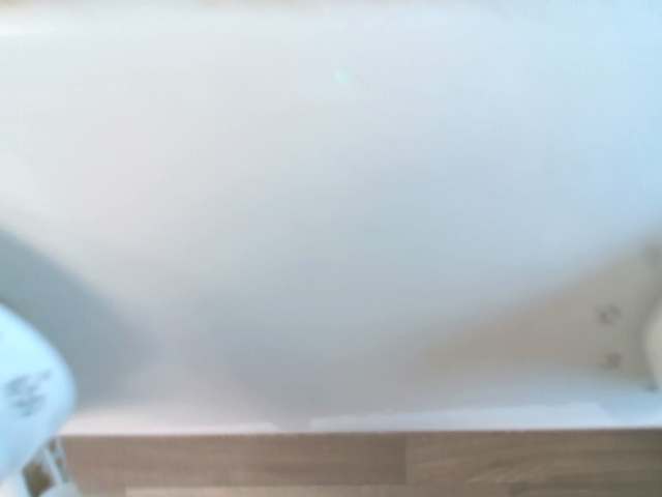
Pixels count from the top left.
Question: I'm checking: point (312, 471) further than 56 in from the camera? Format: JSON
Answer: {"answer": false}

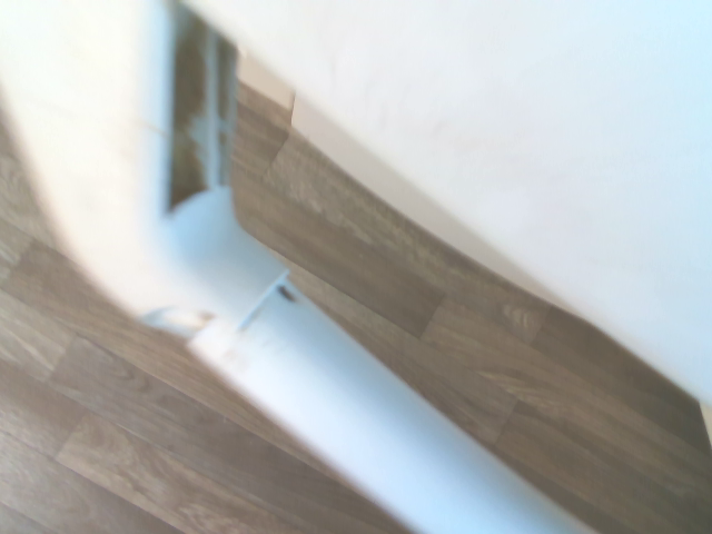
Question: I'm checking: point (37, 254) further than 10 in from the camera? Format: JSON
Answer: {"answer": true}

